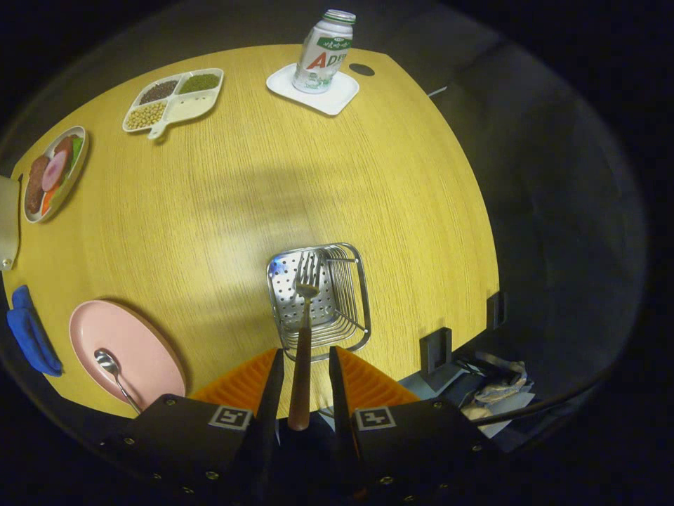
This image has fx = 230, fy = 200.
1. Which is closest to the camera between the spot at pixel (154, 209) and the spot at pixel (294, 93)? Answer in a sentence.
Measured from the camera, the closer of the spot at pixel (154, 209) and the spot at pixel (294, 93) is the spot at pixel (154, 209).
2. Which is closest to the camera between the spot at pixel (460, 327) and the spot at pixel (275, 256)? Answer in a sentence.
Measured from the camera, the closer of the spot at pixel (460, 327) and the spot at pixel (275, 256) is the spot at pixel (275, 256).
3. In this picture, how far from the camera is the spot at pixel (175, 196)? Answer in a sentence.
The distance from the camera to the spot at pixel (175, 196) is 21.9 centimeters.
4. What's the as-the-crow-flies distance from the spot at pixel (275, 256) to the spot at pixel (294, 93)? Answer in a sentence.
The vector from the spot at pixel (275, 256) to the spot at pixel (294, 93) has a length of 30.3 centimeters.
